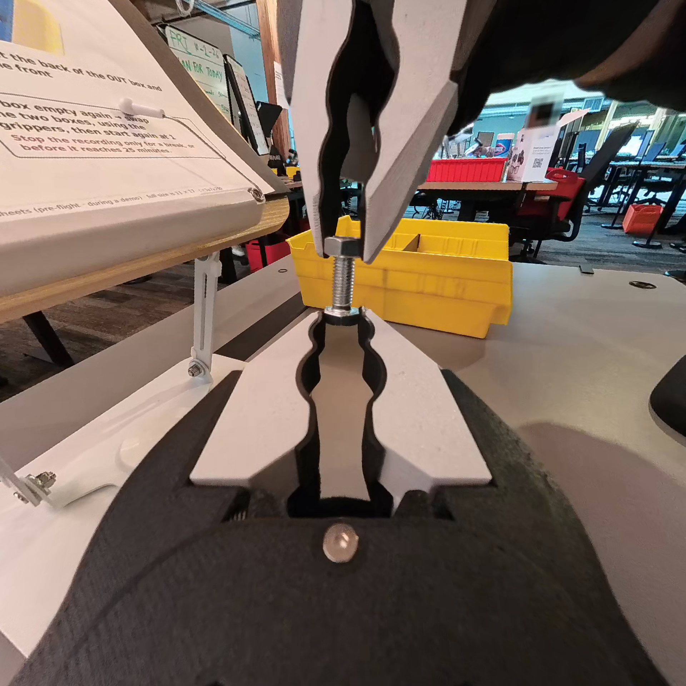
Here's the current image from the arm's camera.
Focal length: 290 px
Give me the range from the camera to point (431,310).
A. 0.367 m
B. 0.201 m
A.
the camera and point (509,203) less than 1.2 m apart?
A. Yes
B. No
B.
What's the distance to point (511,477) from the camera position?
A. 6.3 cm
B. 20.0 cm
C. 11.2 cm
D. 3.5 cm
A.
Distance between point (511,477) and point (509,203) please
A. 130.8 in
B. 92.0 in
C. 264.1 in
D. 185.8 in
B.
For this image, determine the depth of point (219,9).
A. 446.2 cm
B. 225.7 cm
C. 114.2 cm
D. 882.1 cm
A.
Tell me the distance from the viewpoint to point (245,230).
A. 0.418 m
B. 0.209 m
B.
